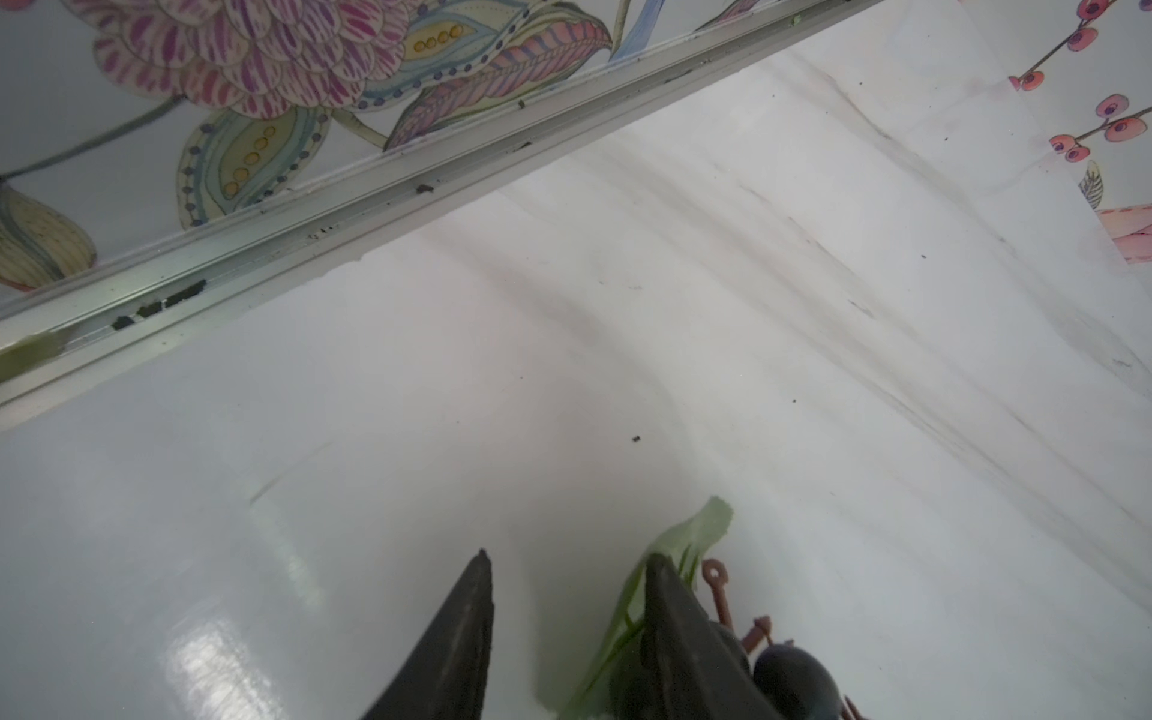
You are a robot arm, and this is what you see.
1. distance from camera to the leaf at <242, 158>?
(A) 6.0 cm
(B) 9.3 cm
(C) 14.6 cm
(C) 14.6 cm
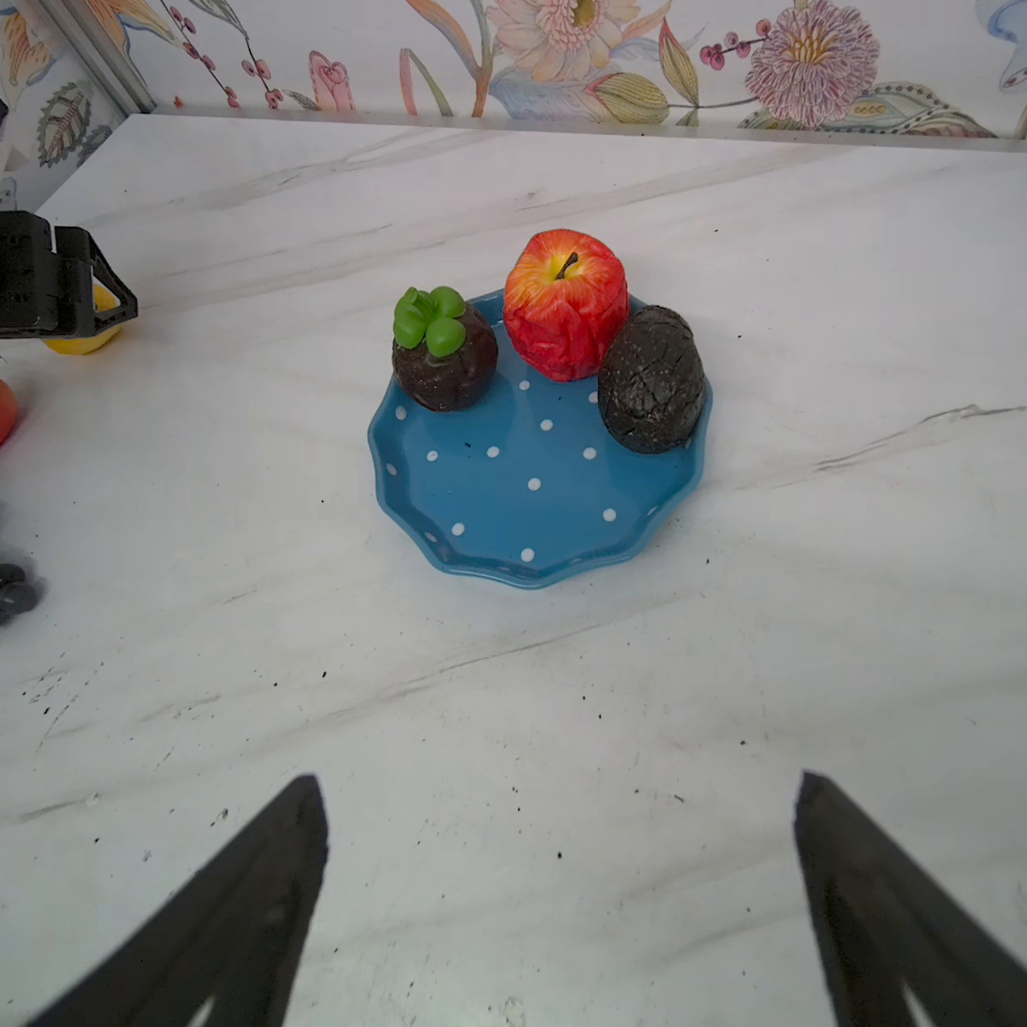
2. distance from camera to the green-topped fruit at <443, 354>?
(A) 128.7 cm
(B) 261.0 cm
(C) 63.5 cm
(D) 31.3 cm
(D) 31.3 cm
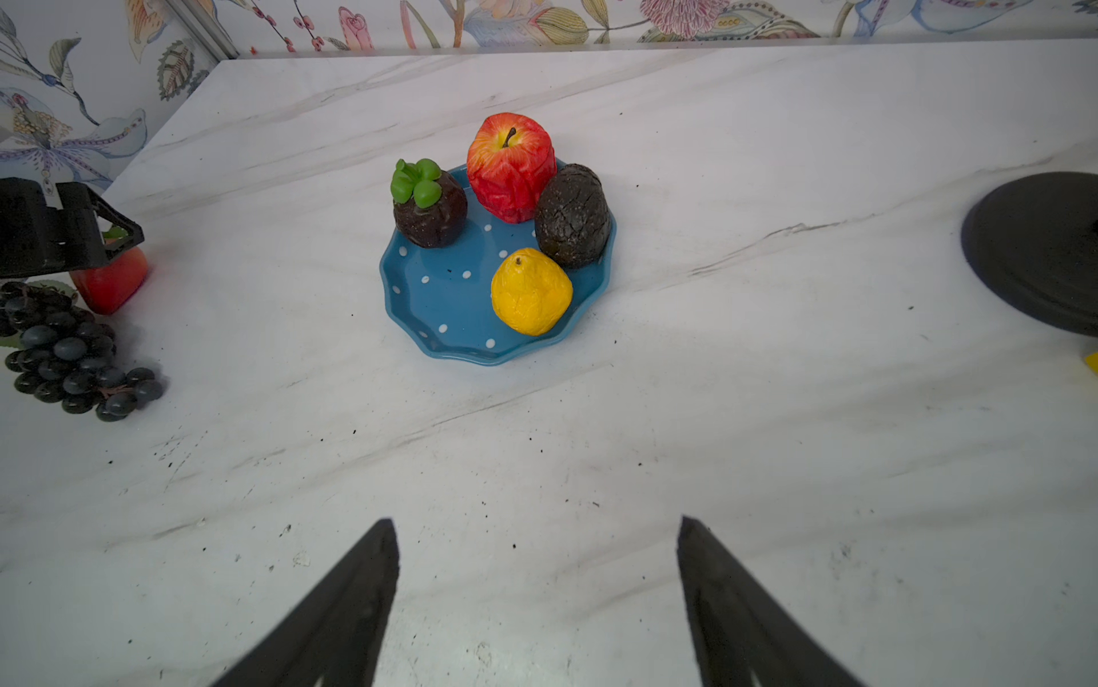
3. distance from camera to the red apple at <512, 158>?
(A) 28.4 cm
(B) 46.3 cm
(A) 28.4 cm
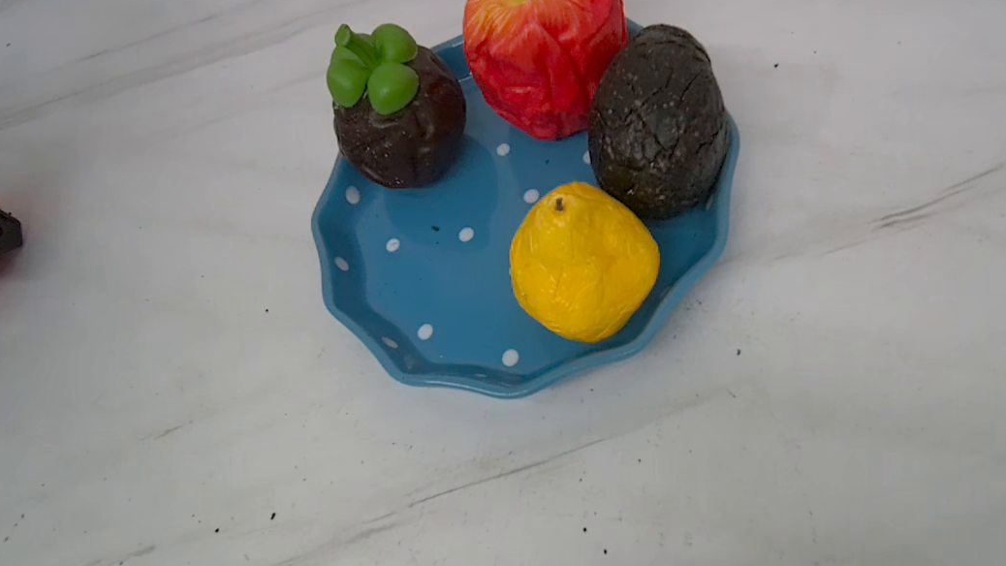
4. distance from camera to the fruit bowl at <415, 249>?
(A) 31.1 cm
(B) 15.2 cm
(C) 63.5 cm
(A) 31.1 cm
